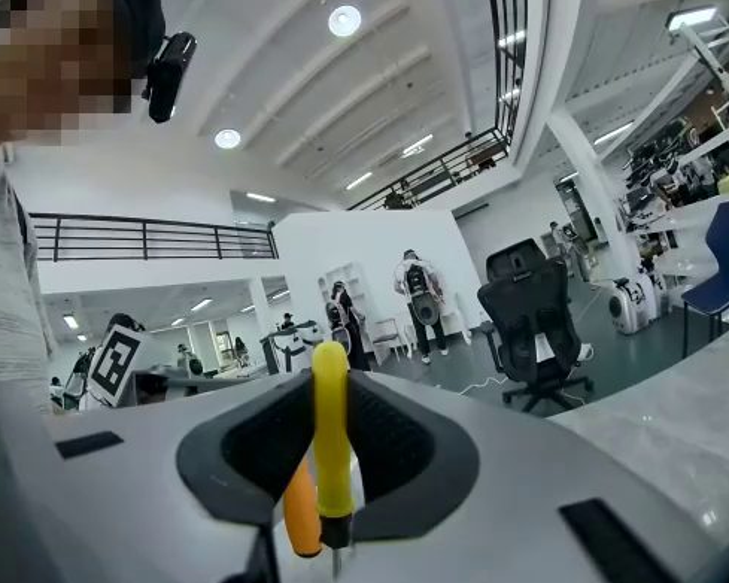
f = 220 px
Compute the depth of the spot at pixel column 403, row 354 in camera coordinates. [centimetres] 405.1 centimetres
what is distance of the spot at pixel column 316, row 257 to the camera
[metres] 4.625 metres
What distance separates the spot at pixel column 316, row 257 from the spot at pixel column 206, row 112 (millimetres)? 4130 millimetres
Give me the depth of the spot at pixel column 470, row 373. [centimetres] 238.7 centimetres
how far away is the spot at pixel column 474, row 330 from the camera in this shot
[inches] 138.1 inches
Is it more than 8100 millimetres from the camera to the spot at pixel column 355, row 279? No
